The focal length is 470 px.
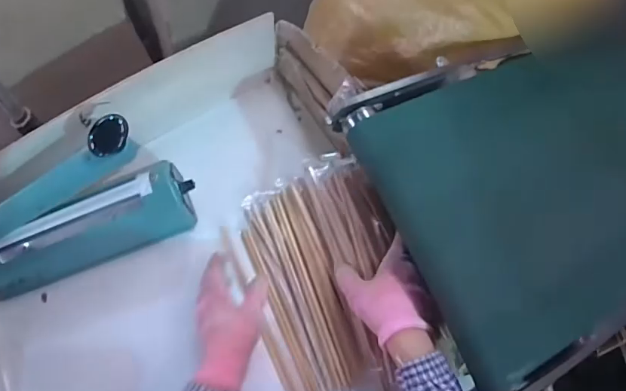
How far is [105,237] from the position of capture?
51.1cm

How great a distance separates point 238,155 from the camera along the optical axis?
2.009 feet

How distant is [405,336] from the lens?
0.421 meters

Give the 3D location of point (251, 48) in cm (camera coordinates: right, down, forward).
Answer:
(-7.5, -18.9, 57.4)

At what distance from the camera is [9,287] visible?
505mm

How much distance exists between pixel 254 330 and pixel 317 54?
1.137ft

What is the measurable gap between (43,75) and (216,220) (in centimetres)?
58.8

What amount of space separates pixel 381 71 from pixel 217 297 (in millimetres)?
396

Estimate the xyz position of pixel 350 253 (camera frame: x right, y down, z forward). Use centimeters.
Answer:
(4.2, 6.3, 51.0)

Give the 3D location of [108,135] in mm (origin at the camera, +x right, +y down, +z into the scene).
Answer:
(-197, -59, 419)

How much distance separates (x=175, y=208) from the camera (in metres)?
0.528

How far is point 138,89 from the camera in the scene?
0.515 m

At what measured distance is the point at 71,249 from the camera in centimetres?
50.4

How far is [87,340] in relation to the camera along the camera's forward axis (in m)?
0.504

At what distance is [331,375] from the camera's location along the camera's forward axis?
48.6 centimetres
